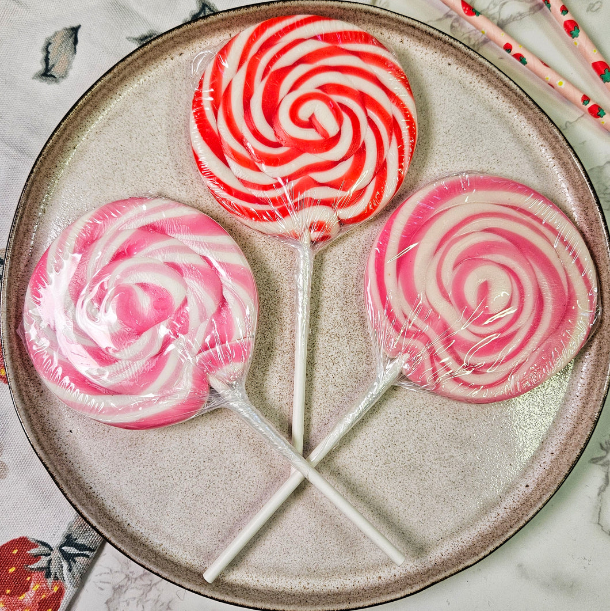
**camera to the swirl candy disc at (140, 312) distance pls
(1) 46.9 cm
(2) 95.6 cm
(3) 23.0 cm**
(3)

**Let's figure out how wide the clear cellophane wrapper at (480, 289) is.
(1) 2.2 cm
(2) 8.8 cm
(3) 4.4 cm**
(2)

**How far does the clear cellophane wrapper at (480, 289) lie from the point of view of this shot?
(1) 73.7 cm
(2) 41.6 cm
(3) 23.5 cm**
(3)

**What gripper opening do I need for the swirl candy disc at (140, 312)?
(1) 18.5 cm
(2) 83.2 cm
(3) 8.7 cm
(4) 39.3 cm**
(3)

